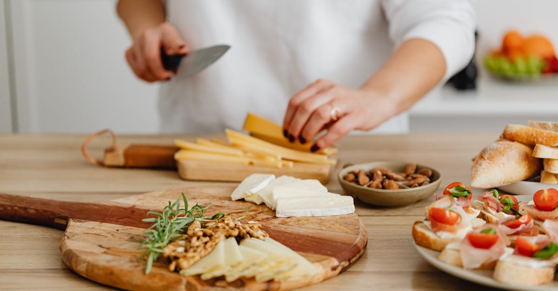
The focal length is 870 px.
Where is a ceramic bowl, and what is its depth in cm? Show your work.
Pixel: (389, 194)
Edges: (339, 182), (437, 187)
Size in pixels = √((437 − 339)² + (187 − 182)²) = 98 px
Real size ≈ 12.1 cm
Distance from the camera = focal length × real size / size in pixels = 870 × 12.1 / 98 = 107.4 cm
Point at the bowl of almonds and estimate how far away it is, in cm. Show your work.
Pixel: (390, 183)
Edges: (340, 182), (439, 183)
Size in pixels = √((439 − 340)² + (183 − 182)²) = 99 px
Real size ≈ 12.5 cm
Distance from the camera = focal length × real size / size in pixels = 870 × 12.5 / 99 = 109.8 cm
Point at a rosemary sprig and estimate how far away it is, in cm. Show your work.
Pixel: (170, 227)
Edges: (140, 255), (210, 204)
Size in pixels = √((210 − 140)² + (255 − 204)²) = 87 px
Real size ≈ 9.3 cm
Distance from the camera = focal length × real size / size in pixels = 870 × 9.3 / 87 = 93.0 cm
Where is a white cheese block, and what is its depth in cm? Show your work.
Pixel: (314, 206)
Edges: (276, 208), (354, 204)
Size in pixels = √((354 − 276)² + (208 − 204)²) = 78 px
Real size ≈ 8.9 cm
Distance from the camera = focal length × real size / size in pixels = 870 × 8.9 / 78 = 99.3 cm
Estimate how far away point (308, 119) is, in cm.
123.5
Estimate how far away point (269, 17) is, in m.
1.483
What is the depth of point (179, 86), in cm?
159.1
